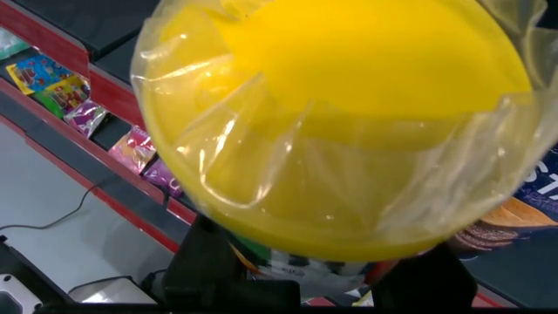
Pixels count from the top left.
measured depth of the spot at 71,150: 114.6 cm
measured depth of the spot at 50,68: 84.3 cm
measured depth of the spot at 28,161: 120.8 cm
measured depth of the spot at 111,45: 36.5 cm
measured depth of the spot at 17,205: 113.2 cm
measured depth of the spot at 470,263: 25.7 cm
